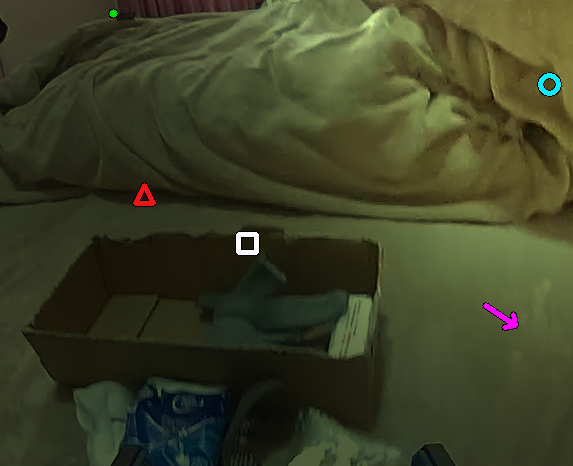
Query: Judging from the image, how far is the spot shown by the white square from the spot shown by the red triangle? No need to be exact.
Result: 337 mm
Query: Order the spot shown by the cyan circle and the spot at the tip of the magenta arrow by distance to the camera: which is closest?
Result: the spot at the tip of the magenta arrow
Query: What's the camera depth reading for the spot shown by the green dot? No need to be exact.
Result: 2807 mm
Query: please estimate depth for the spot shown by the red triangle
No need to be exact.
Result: 667 mm
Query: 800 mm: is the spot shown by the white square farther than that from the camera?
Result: no
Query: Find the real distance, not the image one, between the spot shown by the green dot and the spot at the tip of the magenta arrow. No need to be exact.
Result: 3187 mm
